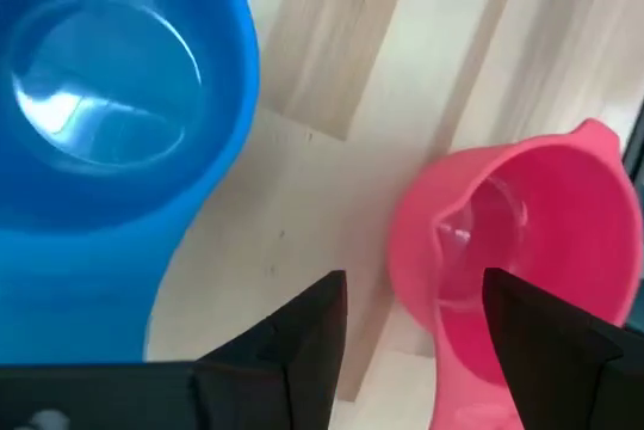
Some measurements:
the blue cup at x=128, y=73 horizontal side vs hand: left
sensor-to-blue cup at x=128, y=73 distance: 11.7 cm
